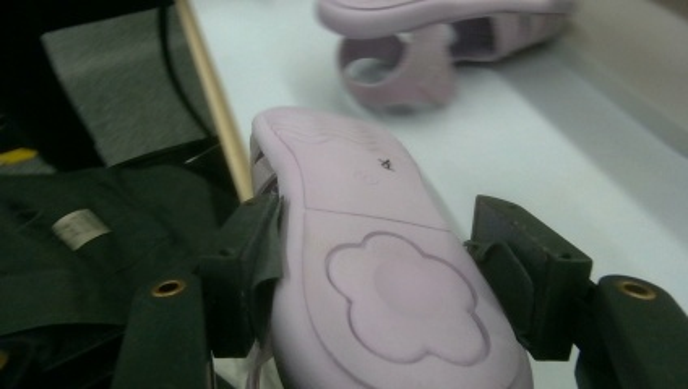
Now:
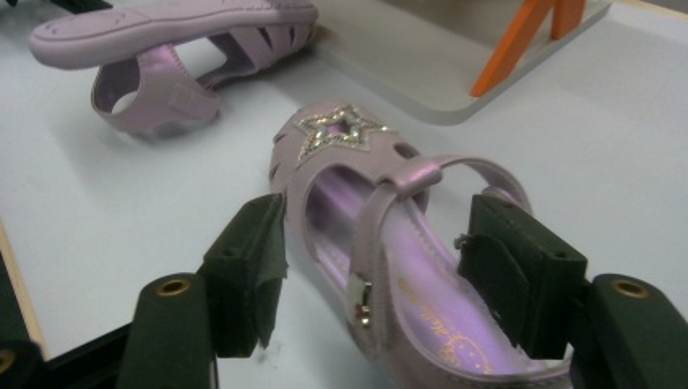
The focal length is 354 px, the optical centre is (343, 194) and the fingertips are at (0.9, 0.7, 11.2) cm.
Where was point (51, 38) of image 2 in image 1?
[348, 6]
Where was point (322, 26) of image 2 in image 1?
[571, 20]
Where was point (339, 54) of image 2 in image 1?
[583, 51]
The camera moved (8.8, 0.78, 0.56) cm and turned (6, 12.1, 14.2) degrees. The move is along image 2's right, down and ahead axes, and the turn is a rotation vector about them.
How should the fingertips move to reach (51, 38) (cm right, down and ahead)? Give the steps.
In image 1: (348, 6)
Lens distortion: small
Corrected for the turn = (348, 6) rotated by (-6, -12.1, -14.2) degrees = (233, 59)
Parallax in x = 233 - 51 = 182 px
Pixels from centre = 233 - 343 = -110 px
Depth = (focal length · move right - pixels from centre · move ahead) / parallax = (354 · 8.8 - (-110) · 0.56) / 182 = (3115.2 - (-61.6)) / 182 = 3176.8 / 182 = 17.5 cm
Right of the camera ≈ -14.6 cm
Down from the camera ≈ -7.8 cm
Offset = (right, down, depth) - fingertips = (-14.6, -7.8, 17.5) - (0.9, 0.7, 11.2) = (-15.5, -8.5, 6.3) cm
Between the fingers? no
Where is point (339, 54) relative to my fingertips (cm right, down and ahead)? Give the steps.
In image 1: (583, 51)
Lens distortion: small
Corrected for the turn = (583, 51) rotated by (-6, -12.1, -14.2) degrees = (449, 66)
Parallax in x = 449 - 339 = 110 px
Pixels from centre = 449 - 343 = 106 px
Depth = (focal length · move right - pixels from centre · move ahead) / parallax = (354 · 8.8 - 106 · 0.56) / 110 = (3115.2 - 59.36) / 110 = 3055.84 / 110 = 27.8 cm
Right of the camera = (x - centre x) · depth / focal length = (339 - 343) · 27.8 / 354 = -0.3 cm
Down from the camera = (y - centre y) · depth / focal length = (54 - 194) · 27.8 / 354 = -11.0 cm
Offset = (right, down, depth) - fingertips = (-0.3, -11.0, 27.8) - (0.9, 0.7, 11.2) = (-1.2, -11.7, 16.6) cm
Between the fingers? no
